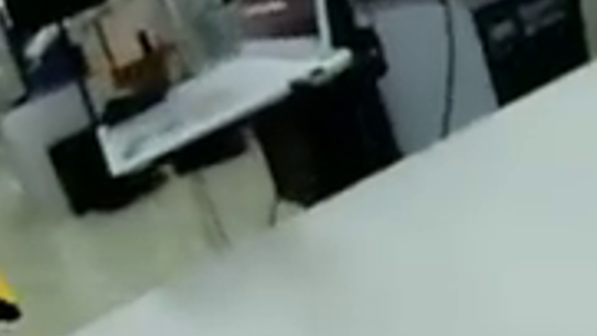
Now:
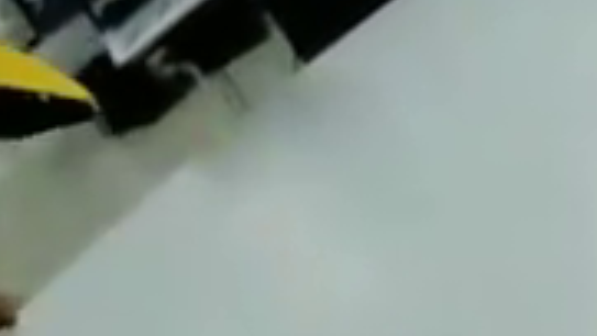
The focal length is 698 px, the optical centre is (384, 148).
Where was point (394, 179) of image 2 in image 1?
out of view
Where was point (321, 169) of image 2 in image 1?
[287, 326]
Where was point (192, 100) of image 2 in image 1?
[163, 199]
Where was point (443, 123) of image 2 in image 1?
[411, 309]
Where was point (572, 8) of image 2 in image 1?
[554, 216]
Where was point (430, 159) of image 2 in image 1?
out of view
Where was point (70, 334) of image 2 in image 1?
out of view
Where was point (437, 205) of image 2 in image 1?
out of view
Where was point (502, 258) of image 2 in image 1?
out of view
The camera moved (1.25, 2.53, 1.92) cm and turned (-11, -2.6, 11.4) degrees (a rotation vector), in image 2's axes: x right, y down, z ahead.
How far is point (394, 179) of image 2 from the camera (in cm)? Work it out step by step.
In image 1: out of view, so can't triangulate
Depth by eye: about 39.0 cm
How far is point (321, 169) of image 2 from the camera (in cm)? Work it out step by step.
In image 1: (287, 326)
Lens distortion: too large to triangulate
Depth by eye: about 44.5 cm
